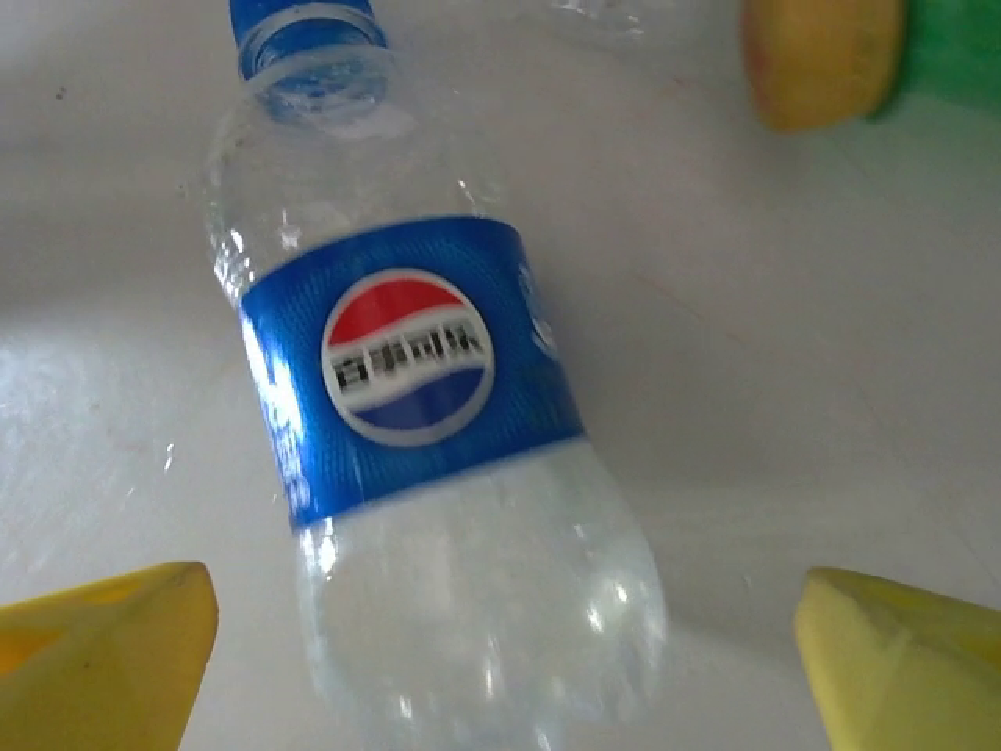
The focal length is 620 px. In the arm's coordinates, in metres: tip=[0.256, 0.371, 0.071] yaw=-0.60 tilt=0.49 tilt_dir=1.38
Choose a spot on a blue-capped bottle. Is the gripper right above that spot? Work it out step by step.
Blue-capped bottle: pixel (438, 470)
Spot straight below the gripper: (508, 590)
Gap right in the image ~ -0.009 m
Gap up in the image ~ 0.019 m
Image right, in the arm's axes = (cos(yaw), sin(yaw)) = (cos(-0.60), sin(-0.60)) = (0.825, -0.565)
Image up, in the arm's axes = (-sin(yaw), cos(yaw)) = (0.565, 0.825)
Move = gap right * image right + gap up * image up = -0.009 * (0.825, -0.565) + 0.019 * (0.565, 0.825) = (0.003, 0.021) m
Target = tip + move = (0.256, 0.371) + (0.003, 0.021) = (0.259, 0.392) m
Length of the move = sqrt(0.003**2 + 0.021**2) = 0.021 m
Lined up (within 0.02 m)? 0.021 >= 0.02, so no
